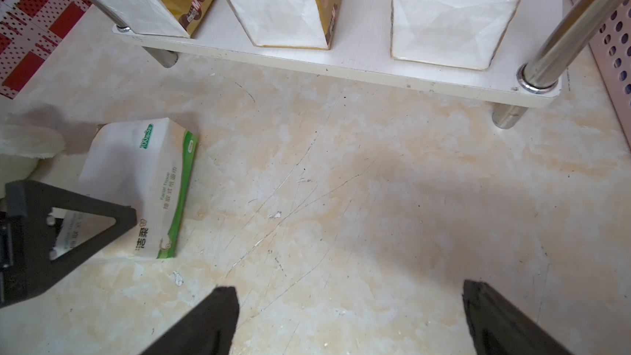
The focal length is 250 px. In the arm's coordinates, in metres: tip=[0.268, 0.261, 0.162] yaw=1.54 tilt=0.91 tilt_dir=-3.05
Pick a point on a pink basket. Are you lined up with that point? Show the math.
Pink basket: pixel (630, 46)
Going straight down, the gripper lands at: (372, 295)
Offset right in the image ≈ 0.258 m
Offset up in the image ≈ 0.206 m
Image right, in the arm's axes = (cos(yaw), sin(yaw)) = (cos(1.54), sin(1.54)) = (0.031, 1.000)
Image up, in the arm's axes = (-sin(yaw), cos(yaw)) = (-1.000, 0.031)
Move = offset right * image right + offset up * image up = 0.258 * (0.031, 1.000) + 0.206 * (-1.000, 0.031) = (-0.198, 0.264) m
Goal = tip + move = (0.268, 0.261) + (-0.198, 0.264) = (0.070, 0.525) m
Distance to move = sqrt((-0.198)^2 + 0.264^2) = 0.330 m
Lined up (within 0.02 m)? 0.330 >= 0.02, so no
